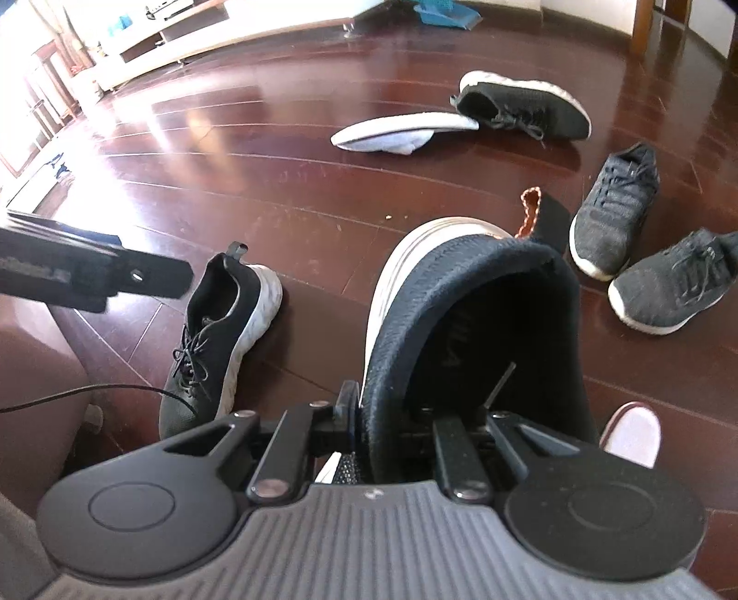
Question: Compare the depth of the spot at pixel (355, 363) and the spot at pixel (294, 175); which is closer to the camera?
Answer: spot at pixel (355, 363)

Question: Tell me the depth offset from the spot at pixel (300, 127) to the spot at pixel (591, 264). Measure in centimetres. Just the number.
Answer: -30.4

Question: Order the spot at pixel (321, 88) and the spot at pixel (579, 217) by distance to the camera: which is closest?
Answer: spot at pixel (579, 217)

